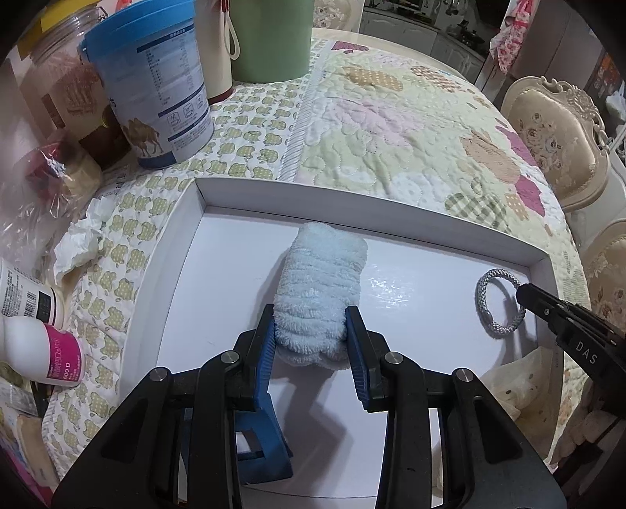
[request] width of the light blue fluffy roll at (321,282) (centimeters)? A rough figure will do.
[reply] 4 centimeters
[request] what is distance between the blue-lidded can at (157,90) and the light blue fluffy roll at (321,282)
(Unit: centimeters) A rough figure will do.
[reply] 20 centimeters
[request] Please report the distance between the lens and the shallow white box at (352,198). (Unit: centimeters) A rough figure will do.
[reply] 16 centimeters
